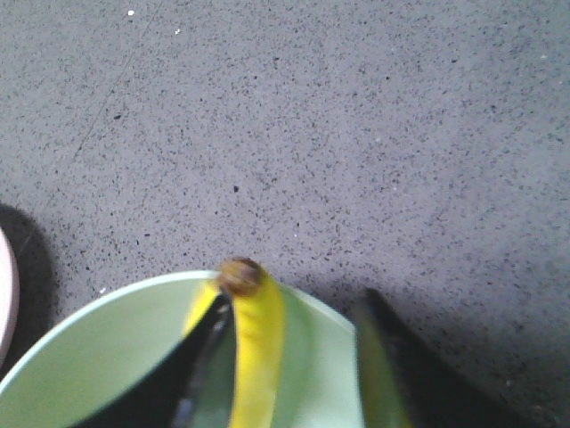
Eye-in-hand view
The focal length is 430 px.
the depth at the surface at 52,28?
431 millimetres

Let me know whether the surface at 144,176 is farther from the camera than 200 millimetres. Return a boolean.
true

Where along the depth axis is the surface at 535,151, counting from the camera?
288 millimetres

does the camera sit more than 100 millimetres from the surface at 489,261
Return a boolean.
true

From the camera, how far is the surface at 154,199?
322 millimetres

Depth to the surface at 187,317, please.
210 millimetres

